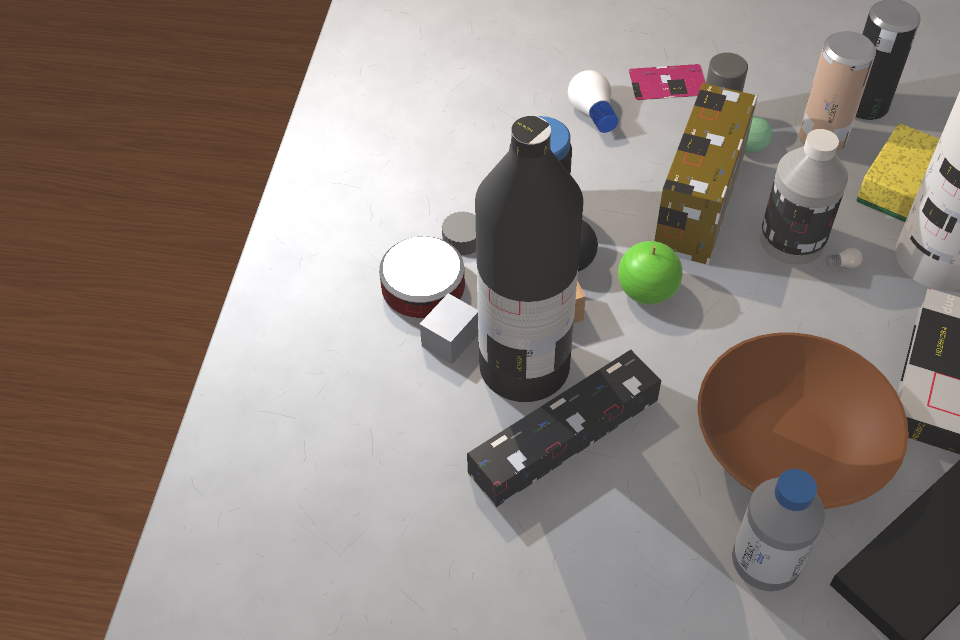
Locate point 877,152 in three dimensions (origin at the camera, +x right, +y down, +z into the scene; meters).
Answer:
(0.442, -0.186, 1.294)

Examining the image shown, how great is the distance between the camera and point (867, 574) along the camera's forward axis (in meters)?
0.971

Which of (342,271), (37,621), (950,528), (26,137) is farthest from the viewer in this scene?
(26,137)

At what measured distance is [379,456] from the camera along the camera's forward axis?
1070mm

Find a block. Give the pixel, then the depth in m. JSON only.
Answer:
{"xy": [449, 328], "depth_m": 1.111}

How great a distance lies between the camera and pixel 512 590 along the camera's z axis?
3.245 ft

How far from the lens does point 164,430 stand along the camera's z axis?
218.2cm

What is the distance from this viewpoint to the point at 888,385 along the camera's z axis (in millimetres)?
1051

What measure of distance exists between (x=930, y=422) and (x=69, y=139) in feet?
7.056

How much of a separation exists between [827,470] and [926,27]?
2.161ft

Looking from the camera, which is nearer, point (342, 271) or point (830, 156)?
point (830, 156)

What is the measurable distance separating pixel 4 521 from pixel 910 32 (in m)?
1.687

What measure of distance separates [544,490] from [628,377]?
131 mm

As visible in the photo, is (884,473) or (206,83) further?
(206,83)

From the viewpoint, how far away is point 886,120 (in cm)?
132.4

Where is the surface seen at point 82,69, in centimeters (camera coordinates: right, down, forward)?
(-95.5, -60.2, 279.6)

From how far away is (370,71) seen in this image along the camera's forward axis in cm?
138.7

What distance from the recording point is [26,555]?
80.02 inches

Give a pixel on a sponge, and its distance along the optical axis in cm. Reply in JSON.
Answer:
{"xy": [898, 172], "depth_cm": 122.2}
